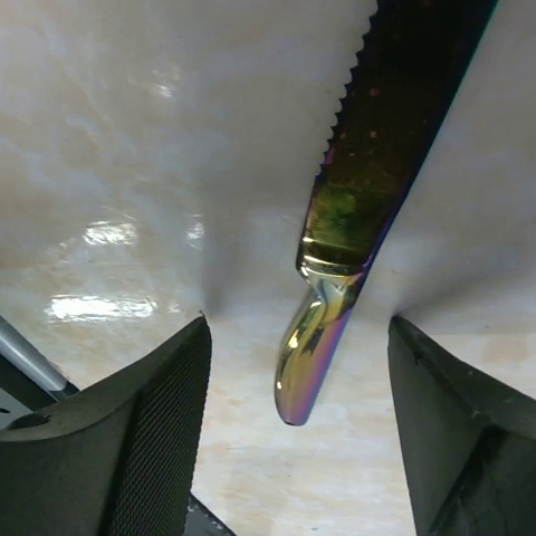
Tell me which way, left or right, the TCP should go for the knife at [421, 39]. Tell me briefly.

It's right for the knife.

